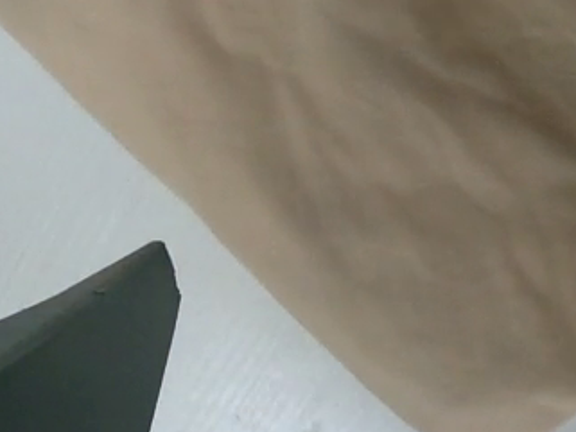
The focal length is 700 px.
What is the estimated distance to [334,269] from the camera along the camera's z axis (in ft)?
0.841

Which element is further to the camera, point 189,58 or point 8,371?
point 189,58

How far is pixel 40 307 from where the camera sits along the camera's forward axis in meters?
0.115

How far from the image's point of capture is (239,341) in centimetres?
28.0

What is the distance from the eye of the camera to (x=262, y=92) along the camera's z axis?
243 millimetres

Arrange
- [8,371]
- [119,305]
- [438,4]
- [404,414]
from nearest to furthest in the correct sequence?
[8,371] < [119,305] < [438,4] < [404,414]

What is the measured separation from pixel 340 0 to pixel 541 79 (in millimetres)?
69

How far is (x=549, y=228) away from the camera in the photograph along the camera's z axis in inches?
8.91

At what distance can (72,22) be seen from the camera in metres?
0.261

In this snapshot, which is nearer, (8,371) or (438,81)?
(8,371)

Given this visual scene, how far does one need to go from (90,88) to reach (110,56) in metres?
0.015

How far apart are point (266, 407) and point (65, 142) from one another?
0.420ft

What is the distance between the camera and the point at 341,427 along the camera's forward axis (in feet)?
0.908

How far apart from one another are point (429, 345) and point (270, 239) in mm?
69

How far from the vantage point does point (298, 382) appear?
10.90 inches

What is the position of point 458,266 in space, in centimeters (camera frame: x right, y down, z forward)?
(6.0, 1.8, 24.1)

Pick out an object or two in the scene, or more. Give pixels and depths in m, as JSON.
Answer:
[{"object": "tan t-shirt", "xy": [349, 88], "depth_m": 0.234}]

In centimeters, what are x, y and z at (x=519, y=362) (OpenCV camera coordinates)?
(8.3, 5.2, 24.4)
